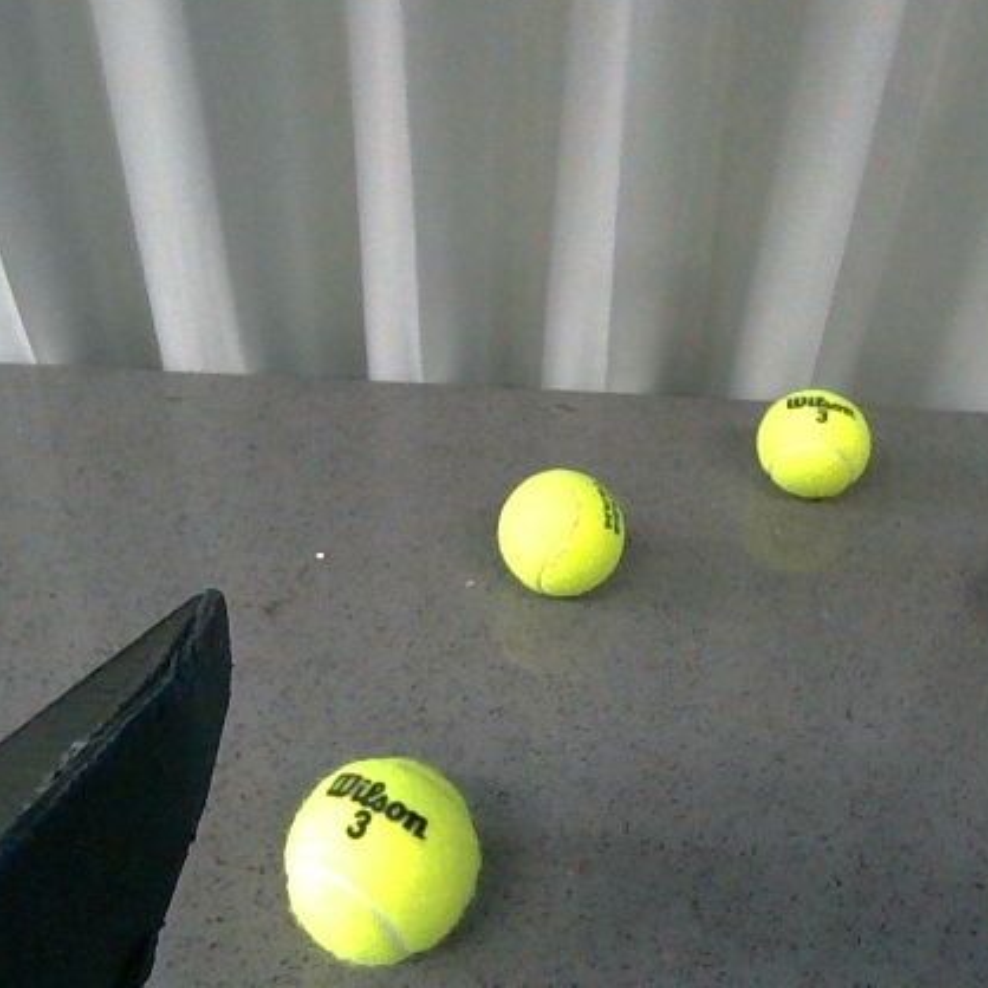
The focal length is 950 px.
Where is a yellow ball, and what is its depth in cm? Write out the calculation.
Position in the image: (384, 847)
Edges: (284, 862), (478, 862)
Size in pixels = 478 − 284 = 194 px
Real size ≈ 6.7 cm
Depth = focal length × real size / size in pixels = 950 × 6.7 / 194 = 32.8 cm
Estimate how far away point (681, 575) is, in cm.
53.3
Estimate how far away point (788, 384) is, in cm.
71.0
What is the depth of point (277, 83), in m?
0.62
